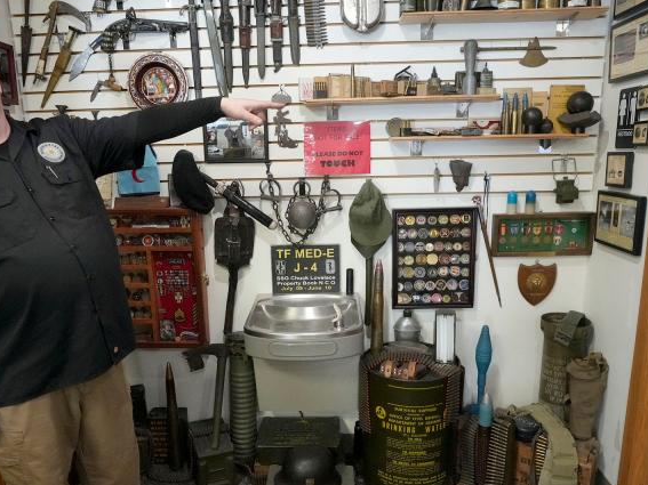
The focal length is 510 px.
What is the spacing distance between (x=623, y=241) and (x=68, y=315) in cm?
226

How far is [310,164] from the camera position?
2.55 m

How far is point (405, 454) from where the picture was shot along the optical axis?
229 cm

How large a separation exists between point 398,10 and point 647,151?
1.23m

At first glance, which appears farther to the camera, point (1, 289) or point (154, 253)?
point (154, 253)

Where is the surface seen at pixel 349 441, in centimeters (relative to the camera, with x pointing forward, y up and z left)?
(267, -105, -13)

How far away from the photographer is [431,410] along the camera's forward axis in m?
2.25

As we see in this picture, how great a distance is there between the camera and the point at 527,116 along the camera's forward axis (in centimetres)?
242

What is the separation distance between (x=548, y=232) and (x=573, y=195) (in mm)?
205

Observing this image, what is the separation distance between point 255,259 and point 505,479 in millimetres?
1579

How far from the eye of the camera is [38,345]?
1589 mm

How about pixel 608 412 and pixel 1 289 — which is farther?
pixel 608 412

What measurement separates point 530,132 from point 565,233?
0.55m

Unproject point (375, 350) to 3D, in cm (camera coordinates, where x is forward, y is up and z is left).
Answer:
(253, -54, -25)

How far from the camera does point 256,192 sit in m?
2.59

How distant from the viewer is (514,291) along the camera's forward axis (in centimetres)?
273

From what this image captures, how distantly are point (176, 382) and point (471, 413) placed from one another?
158 cm

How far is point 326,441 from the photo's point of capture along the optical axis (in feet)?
8.05

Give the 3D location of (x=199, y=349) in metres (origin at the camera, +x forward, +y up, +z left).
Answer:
(2.51, -0.54, 0.63)

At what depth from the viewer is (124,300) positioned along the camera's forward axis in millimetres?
1834

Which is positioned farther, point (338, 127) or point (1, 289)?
point (338, 127)
